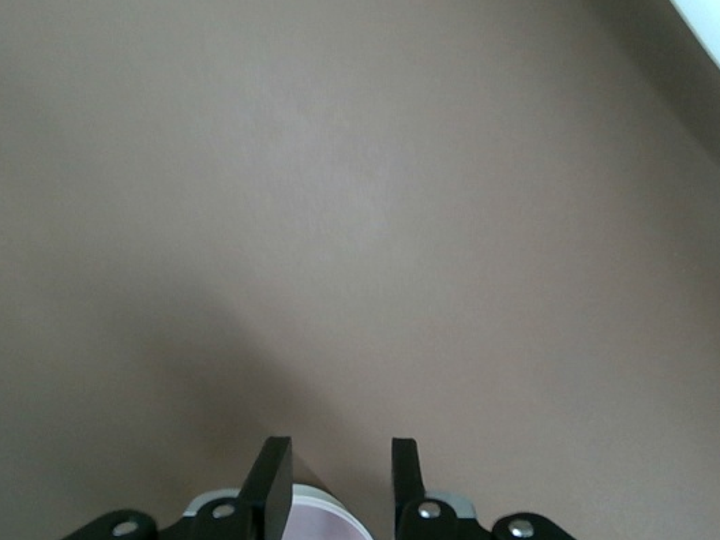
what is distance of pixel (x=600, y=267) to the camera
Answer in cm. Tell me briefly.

The depth of pixel (x=600, y=267) is 36.6 cm.

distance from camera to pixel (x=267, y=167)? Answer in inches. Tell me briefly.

The estimated depth of pixel (x=267, y=167) from the camera is 13.3 in.

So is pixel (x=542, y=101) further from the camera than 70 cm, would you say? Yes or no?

no

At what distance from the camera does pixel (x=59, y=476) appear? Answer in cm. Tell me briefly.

From the viewpoint of this photo, pixel (x=59, y=476) is 33.8 cm away.

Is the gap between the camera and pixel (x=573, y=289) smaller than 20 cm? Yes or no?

no

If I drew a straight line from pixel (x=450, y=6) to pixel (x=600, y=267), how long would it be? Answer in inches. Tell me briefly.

Pixel (x=450, y=6) and pixel (x=600, y=267) sit about 8.1 in from each other.

